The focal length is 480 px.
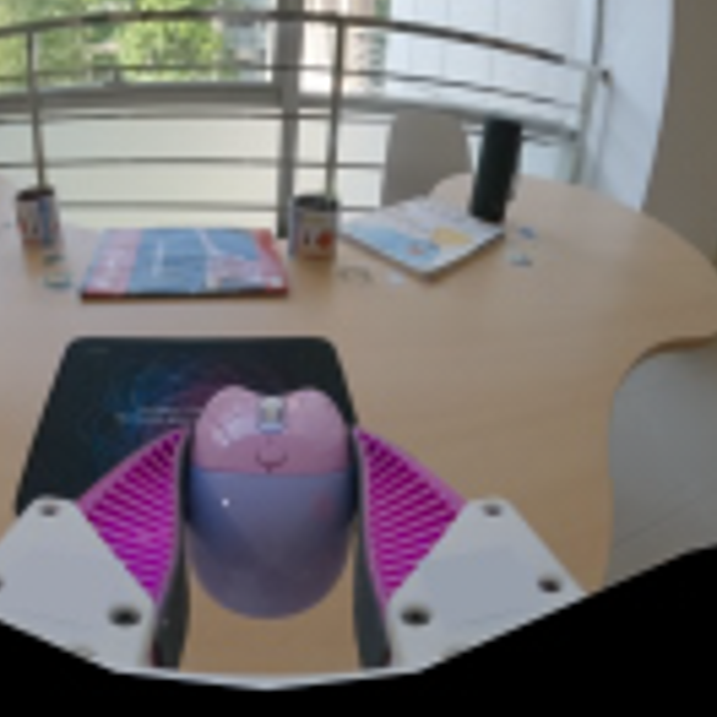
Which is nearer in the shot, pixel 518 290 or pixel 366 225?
pixel 518 290

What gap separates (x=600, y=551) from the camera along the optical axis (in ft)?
1.18

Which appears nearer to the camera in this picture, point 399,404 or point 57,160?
point 399,404

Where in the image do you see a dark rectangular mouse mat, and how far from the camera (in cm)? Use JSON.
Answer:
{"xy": [116, 399], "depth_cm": 42.0}

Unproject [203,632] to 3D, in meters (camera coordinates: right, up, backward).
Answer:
(-0.092, -0.196, -0.274)

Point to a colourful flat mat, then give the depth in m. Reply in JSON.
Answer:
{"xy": [187, 263], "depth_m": 0.628}

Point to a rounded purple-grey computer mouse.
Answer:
[263,480]

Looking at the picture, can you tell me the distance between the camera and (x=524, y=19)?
7.261 feet

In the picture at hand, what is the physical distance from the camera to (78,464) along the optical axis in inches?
13.86

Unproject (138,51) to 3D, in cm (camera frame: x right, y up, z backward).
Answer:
(-86.9, 123.4, -148.8)

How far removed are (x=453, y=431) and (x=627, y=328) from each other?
39.8 cm

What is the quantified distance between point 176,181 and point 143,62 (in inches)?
22.01

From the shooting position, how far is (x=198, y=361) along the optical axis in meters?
0.48

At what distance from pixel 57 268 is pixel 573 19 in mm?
2626

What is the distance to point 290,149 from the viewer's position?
6.164 feet

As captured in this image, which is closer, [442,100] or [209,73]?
[209,73]

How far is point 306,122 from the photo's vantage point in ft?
6.03

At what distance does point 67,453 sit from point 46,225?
438 mm

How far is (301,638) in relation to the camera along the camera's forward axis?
28.6 centimetres

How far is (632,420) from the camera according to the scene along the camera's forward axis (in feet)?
1.64
